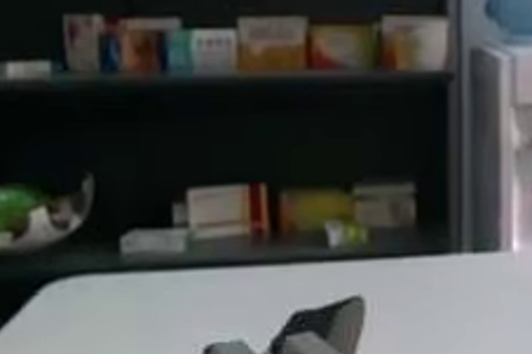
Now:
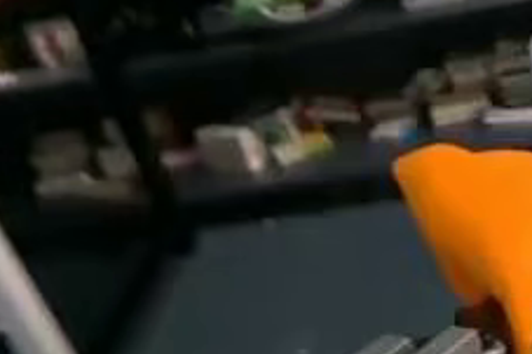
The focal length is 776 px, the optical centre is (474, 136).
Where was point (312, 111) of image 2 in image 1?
hidden
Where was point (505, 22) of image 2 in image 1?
hidden
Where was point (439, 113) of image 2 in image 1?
out of view
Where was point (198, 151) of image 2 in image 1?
out of view
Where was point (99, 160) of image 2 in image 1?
out of view
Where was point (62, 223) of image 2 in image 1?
out of view
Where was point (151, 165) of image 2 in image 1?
out of view
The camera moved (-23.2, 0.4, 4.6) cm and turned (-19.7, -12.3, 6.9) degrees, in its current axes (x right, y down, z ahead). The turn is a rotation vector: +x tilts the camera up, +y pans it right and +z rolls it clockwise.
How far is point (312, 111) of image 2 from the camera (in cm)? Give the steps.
In image 1: hidden, so can't triangulate
Estimated depth: about 196.1 cm
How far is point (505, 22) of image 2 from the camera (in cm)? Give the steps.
In image 1: hidden, so can't triangulate
Estimated depth: about 185.8 cm
